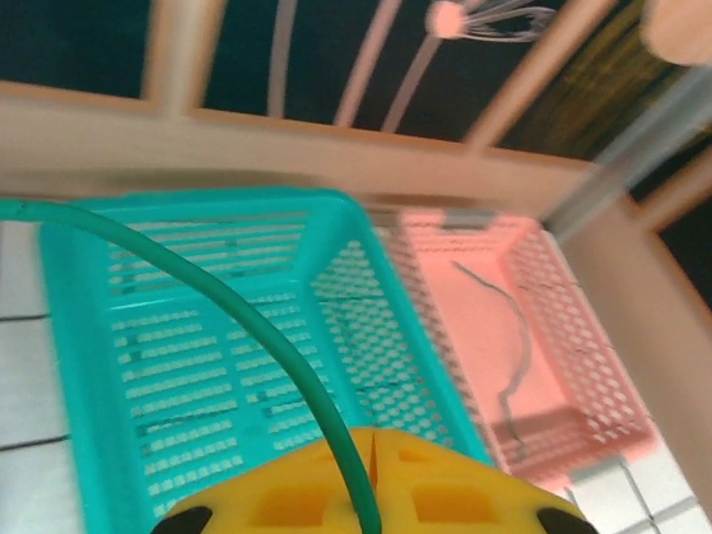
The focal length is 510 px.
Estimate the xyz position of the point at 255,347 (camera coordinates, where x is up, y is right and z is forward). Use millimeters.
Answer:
(-73, -92, 462)

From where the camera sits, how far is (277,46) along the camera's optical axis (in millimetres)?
418

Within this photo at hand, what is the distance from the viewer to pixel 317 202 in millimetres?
455

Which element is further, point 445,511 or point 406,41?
point 406,41

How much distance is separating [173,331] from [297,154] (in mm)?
219

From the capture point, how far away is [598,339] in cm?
55.2

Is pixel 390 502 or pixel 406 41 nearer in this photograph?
pixel 390 502

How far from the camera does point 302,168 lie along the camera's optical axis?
0.55 metres

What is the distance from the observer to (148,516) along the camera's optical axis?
13.87 inches

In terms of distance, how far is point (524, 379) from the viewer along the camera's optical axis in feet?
1.89

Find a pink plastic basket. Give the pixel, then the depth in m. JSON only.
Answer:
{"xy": [605, 394], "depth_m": 0.544}

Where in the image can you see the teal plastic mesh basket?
(83, 380)

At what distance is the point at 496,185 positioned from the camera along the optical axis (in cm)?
69.3

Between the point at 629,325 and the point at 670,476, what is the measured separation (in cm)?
20.8

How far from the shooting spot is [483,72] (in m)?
0.51

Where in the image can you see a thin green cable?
(236, 307)

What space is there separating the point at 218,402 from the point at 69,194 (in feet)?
0.83

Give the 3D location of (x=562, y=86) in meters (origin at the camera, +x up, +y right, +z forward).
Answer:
(0.203, 0.232, 0.558)

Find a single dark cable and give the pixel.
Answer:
(524, 344)

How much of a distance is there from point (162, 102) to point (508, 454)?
0.47m

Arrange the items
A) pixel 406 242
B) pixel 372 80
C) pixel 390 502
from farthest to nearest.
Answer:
pixel 406 242, pixel 372 80, pixel 390 502
